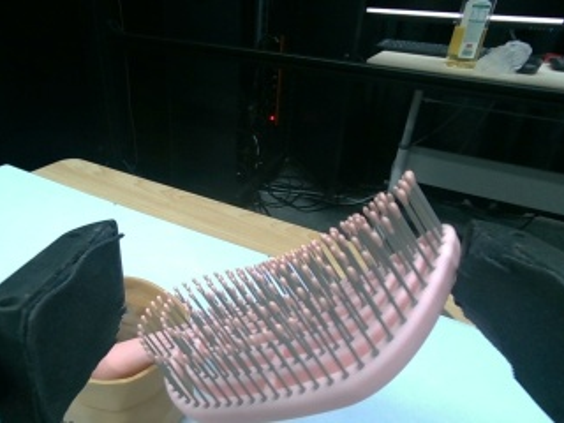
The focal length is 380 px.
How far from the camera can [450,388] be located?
26.5 centimetres

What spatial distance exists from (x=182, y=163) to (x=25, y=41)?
67.3 cm

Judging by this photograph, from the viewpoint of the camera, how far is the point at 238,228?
17.43 inches

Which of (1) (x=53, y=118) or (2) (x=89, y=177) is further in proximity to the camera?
(1) (x=53, y=118)

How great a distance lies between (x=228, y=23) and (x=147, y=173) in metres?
0.634

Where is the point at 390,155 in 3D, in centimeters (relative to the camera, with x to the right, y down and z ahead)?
(45.3, -23.4, 164.9)

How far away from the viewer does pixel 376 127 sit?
161.1 centimetres

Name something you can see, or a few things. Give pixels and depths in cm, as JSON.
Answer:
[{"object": "cup", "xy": [115, 388], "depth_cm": 15.8}]

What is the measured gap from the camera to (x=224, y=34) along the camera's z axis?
1.338 metres

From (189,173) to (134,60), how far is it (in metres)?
0.492

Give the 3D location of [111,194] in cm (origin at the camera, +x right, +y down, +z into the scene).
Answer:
(-22.3, -2.2, 48.7)

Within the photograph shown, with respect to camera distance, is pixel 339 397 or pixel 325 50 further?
pixel 325 50

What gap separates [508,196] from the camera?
1.509 m

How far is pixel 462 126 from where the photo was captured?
60.55 inches

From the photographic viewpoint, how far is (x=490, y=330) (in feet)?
0.268

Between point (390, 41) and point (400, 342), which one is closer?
point (400, 342)

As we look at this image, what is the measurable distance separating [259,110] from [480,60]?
1006 millimetres

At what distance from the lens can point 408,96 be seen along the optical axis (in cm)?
152.6
